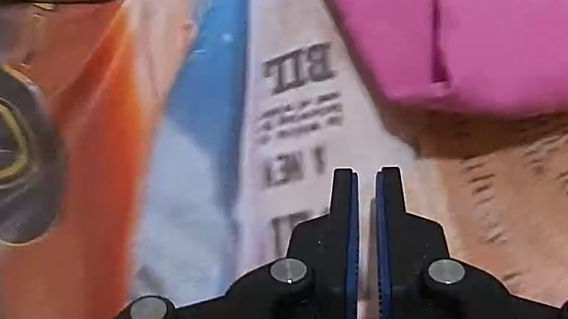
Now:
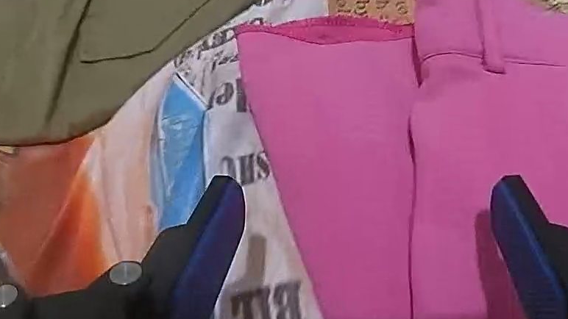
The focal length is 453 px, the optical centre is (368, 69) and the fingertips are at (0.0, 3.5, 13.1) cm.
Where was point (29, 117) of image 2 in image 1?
out of view
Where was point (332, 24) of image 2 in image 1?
out of view
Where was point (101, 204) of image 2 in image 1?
[138, 38]
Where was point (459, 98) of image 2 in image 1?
out of view
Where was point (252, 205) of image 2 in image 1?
out of view
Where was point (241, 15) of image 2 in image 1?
out of view
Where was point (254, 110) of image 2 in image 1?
out of view
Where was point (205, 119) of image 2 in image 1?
out of view
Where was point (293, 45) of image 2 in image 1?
out of view
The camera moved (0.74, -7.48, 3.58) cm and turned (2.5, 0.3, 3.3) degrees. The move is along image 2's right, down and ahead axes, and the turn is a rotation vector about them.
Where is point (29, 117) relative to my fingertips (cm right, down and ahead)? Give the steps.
Match in image 1: out of view, so can't triangulate
Depth ≈ 24.3 cm
Right of the camera ≈ -23.0 cm
Down from the camera ≈ 3.3 cm
Offset = (right, down, depth) - fingertips = (-23.0, 3.3, 24.3) - (0.0, 3.5, 13.1) = (-23.0, -0.2, 11.2) cm
Would closing now pinch that exact spot? no
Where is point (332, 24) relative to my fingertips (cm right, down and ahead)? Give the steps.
Match in image 1: out of view, so can't triangulate
Depth ≈ 21.3 cm
Right of the camera = (x - centre x) * depth / focal length = (332 - 368) * 21.3 / 453 = -1.7 cm
Down from the camera = (y - centre y) * depth / focal length = (24 - 69) * 21.3 / 453 = -2.1 cm
Offset = (right, down, depth) - fingertips = (-1.7, -2.1, 21.3) - (0.0, 3.5, 13.1) = (-1.7, -5.6, 8.2) cm
Would closing now pinch that exact spot? no
